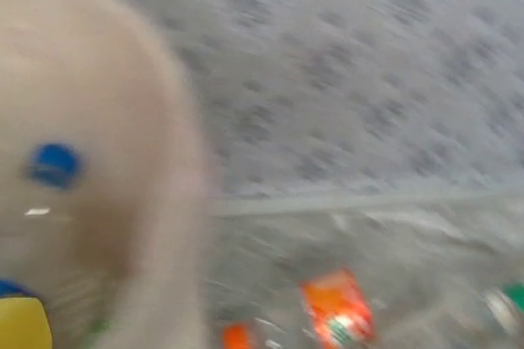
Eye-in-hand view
Query: In a horizontally flipped copy of this photo, which side would the loose orange cap located at x=238, y=344 be on compared with the orange-label bottle located at x=337, y=311, left or right?
A: left
B: right
Result: B
Query: Printed on a clear overhead transparency and flipped over, which side of the loose orange cap located at x=238, y=344 would the orange-label bottle located at x=337, y=311 show up on, right or left?
A: left
B: right
Result: A
